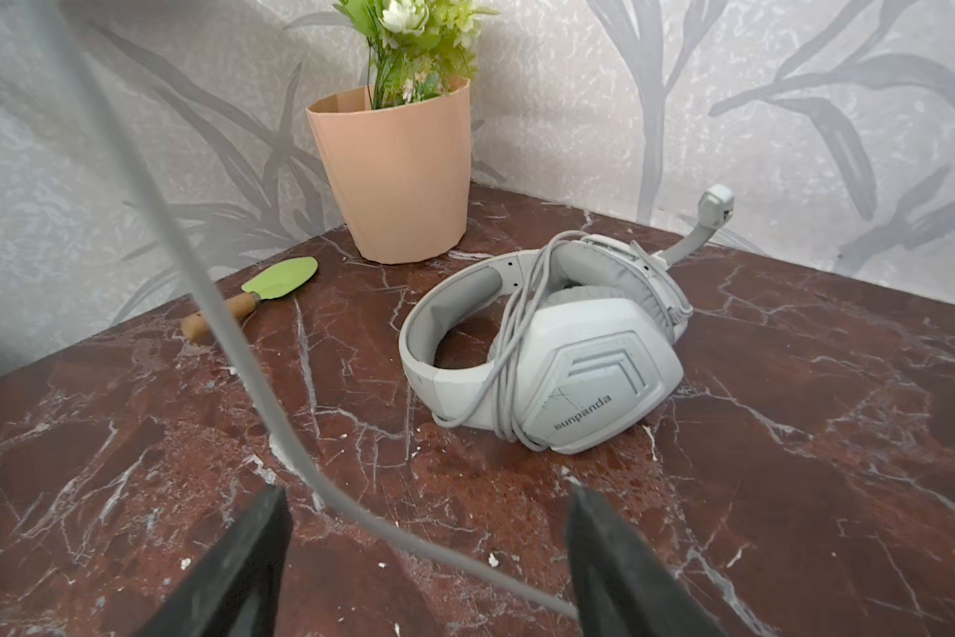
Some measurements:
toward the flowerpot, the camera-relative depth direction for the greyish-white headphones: farther
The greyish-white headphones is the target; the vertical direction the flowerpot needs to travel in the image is down.
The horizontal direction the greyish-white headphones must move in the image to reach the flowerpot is left.
